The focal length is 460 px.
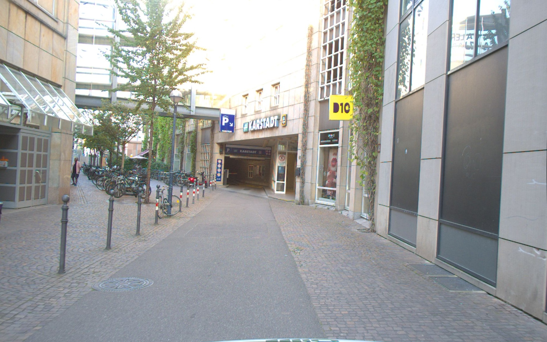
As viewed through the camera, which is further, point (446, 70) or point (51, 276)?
point (446, 70)

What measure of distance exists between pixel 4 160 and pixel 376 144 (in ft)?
35.7

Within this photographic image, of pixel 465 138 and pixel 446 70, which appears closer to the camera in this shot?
pixel 465 138

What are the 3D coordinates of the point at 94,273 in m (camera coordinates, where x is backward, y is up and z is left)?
(-6.74, -1.47, 2.69)

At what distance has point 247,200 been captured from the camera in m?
23.1

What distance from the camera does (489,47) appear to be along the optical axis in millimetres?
6431

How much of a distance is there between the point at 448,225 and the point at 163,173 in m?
38.1

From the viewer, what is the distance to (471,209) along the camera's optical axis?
22.2 feet

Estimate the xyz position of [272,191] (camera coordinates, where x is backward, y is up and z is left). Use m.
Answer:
(-29.69, -1.43, 0.38)

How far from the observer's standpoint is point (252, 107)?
28626 mm

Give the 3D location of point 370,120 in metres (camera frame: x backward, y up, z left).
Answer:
(-12.47, 1.23, -2.51)

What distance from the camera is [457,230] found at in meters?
7.27

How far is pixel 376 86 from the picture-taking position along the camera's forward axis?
487 inches

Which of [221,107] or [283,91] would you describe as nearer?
[283,91]

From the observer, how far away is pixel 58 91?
15.7 m

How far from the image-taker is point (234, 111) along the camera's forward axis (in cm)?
3105

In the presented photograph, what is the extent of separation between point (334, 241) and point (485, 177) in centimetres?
434

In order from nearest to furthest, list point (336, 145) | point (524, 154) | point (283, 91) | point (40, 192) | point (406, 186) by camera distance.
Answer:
point (524, 154)
point (406, 186)
point (40, 192)
point (336, 145)
point (283, 91)

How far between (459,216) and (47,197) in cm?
1364

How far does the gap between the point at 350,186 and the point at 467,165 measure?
11516 millimetres

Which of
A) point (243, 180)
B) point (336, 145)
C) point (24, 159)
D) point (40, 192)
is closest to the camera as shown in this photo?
point (24, 159)

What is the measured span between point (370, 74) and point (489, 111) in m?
6.35

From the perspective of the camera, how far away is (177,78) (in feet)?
61.1
